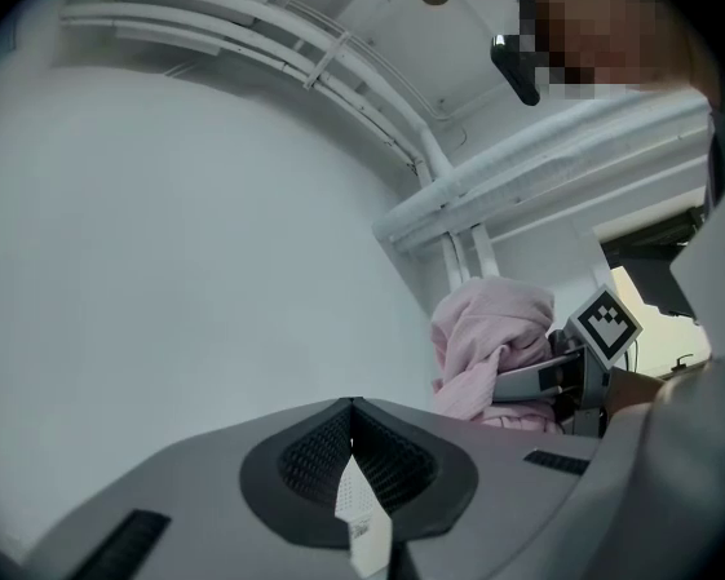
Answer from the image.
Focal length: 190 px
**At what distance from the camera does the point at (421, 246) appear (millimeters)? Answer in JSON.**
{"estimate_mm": 1310}

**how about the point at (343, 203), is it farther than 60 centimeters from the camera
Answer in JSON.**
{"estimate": true}

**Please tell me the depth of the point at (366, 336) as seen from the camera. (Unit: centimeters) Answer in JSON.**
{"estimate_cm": 88.1}

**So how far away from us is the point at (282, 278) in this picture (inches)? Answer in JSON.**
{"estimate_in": 27.0}

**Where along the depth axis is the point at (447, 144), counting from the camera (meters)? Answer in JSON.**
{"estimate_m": 1.292}

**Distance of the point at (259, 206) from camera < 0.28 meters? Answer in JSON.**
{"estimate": false}

